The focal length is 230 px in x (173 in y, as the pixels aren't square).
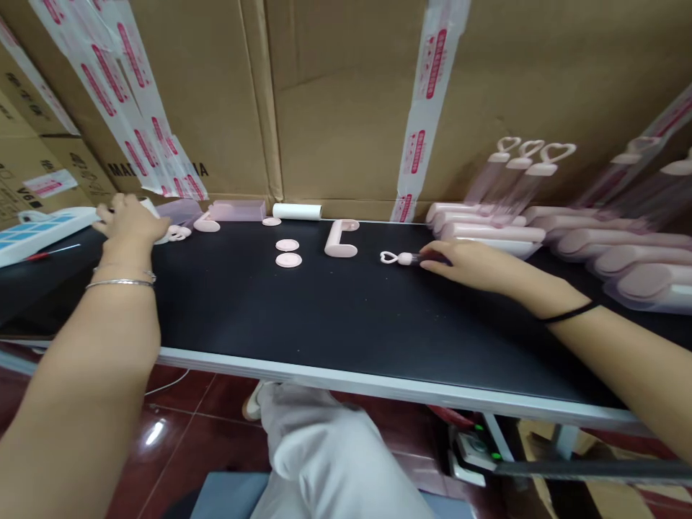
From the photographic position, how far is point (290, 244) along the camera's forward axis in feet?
1.214

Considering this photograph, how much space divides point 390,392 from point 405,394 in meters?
0.011

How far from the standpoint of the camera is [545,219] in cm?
45.5

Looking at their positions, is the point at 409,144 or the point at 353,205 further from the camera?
the point at 353,205

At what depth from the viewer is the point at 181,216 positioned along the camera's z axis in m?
0.429

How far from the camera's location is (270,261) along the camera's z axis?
33.5 centimetres

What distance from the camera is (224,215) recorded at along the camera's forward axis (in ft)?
1.470

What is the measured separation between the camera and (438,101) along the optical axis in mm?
364

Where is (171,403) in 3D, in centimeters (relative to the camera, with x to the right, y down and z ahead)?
(-62.9, 68.7, 72.1)

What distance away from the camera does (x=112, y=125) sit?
338 mm

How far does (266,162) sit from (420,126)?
267 mm

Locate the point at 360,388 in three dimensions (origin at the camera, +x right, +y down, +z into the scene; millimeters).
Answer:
(10, 141, 198)

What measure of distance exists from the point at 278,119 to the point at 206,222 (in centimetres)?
26.4

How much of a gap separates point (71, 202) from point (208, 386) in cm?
86.4

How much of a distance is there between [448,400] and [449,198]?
42.5 centimetres

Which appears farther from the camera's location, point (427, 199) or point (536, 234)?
point (427, 199)

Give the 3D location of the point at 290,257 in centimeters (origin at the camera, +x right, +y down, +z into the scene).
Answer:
(-8.6, -0.4, 33.5)

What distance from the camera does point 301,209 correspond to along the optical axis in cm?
45.2

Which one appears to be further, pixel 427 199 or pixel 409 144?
pixel 427 199

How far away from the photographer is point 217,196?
0.450m

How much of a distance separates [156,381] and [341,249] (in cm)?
115.2
